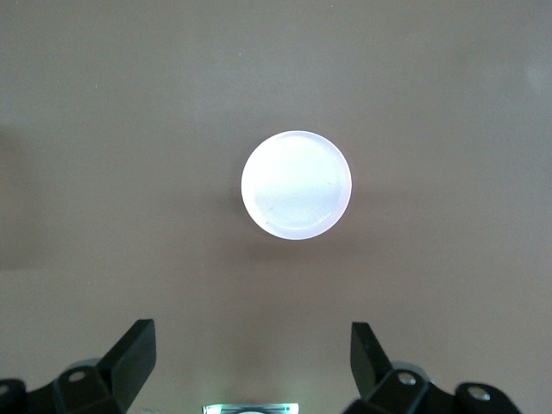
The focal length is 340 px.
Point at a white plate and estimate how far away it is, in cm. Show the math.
Position in the image: (296, 178)
Edges: (241, 185), (351, 185)
Size in the image = 351 - 241 = 110 px
Actual size ≈ 18.4 cm
Depth = focal length × actual size / size in the image = 340 × 18.4 / 110 = 56.9 cm
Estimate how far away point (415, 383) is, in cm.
10.1
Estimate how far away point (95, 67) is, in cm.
53.5
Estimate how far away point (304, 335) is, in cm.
63.5
